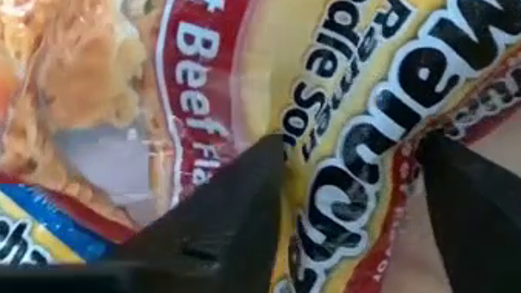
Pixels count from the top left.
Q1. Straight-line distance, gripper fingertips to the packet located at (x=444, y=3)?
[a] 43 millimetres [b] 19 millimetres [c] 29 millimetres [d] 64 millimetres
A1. [a] 43 millimetres

